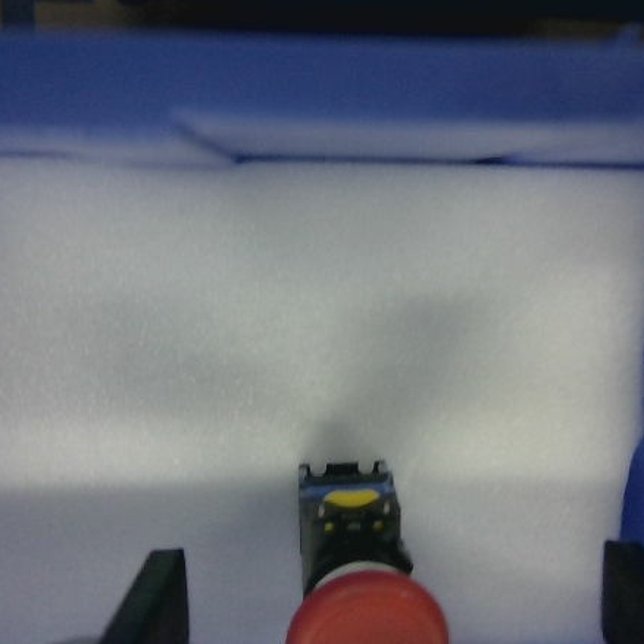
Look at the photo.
<question>Listing the white foam and the red cap at 368,619 by position from left to right, someone accidentally reversed the order. Which ended up last, the white foam or the red cap at 368,619?
Options: the white foam | the red cap</question>
<answer>the white foam</answer>
<question>If horizontal pixel positions are counted from the image's right edge, is the white foam's value smaller or larger than the gripper's?
Options: larger | smaller</question>
<answer>larger</answer>
